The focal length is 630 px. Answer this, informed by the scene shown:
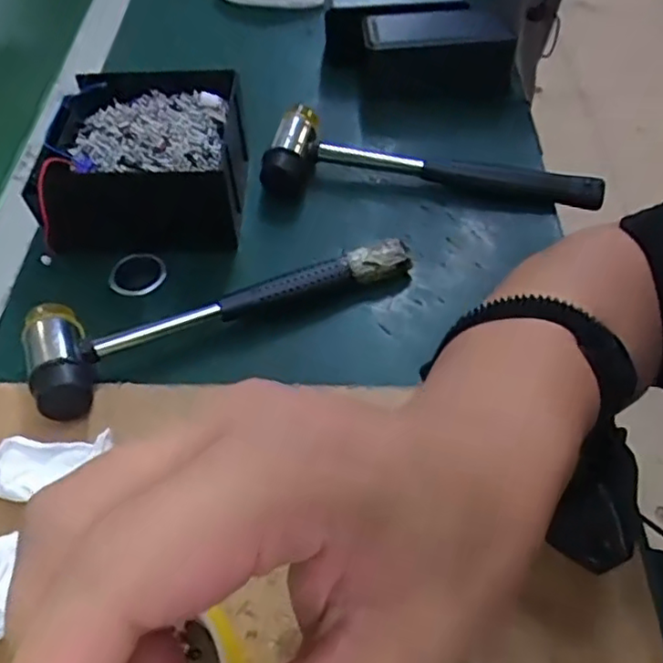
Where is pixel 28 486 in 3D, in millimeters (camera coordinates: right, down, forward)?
(-159, 81, 329)

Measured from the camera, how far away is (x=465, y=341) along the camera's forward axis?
10.10 inches

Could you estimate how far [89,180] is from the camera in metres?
0.430

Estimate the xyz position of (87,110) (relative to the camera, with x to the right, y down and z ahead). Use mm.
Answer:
(-183, -165, 478)

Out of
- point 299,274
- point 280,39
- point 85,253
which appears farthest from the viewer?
point 280,39

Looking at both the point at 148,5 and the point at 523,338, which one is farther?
the point at 148,5

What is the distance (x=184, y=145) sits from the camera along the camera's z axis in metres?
0.443

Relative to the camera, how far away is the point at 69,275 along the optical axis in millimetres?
470

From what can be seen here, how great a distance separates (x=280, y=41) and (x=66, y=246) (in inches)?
12.33

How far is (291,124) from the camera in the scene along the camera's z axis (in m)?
0.509

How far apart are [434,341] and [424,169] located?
0.498 ft

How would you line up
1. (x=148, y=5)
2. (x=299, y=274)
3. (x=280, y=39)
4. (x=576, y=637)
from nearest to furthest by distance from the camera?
(x=576, y=637) → (x=299, y=274) → (x=280, y=39) → (x=148, y=5)

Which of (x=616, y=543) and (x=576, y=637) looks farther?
(x=576, y=637)

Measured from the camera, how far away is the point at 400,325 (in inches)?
16.67

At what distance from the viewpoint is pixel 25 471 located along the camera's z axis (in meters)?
0.335

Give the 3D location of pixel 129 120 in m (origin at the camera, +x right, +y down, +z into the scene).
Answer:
(-0.145, -0.151, 0.458)

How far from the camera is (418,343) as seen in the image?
0.421m

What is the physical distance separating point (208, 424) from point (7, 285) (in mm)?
381

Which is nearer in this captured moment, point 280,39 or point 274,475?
point 274,475

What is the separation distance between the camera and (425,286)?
0.439 metres

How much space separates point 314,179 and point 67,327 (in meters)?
0.224

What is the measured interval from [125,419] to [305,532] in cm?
29.1

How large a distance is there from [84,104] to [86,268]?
0.406 ft
